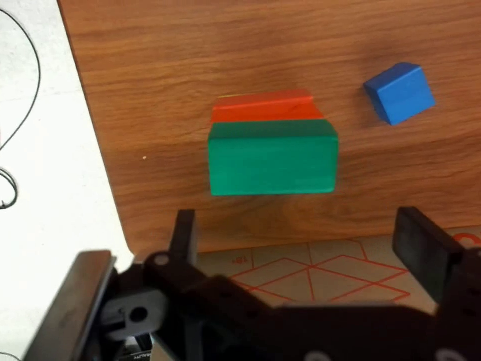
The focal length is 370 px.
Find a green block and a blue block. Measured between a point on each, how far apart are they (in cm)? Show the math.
Green block: pixel (271, 157), depth: about 17.3 cm
Blue block: pixel (398, 91), depth: about 24.3 cm
Offset across the image: about 10.3 cm
Depth offset = 24.3 - 17.3 = 7.0 cm
Total distance = sqrt(offset across the image^2 + depth offset^2) = sqrt(10.3^2 + 7.0^2) = 12.5 cm
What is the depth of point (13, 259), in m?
1.267
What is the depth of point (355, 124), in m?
0.282
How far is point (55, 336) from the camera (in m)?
0.082
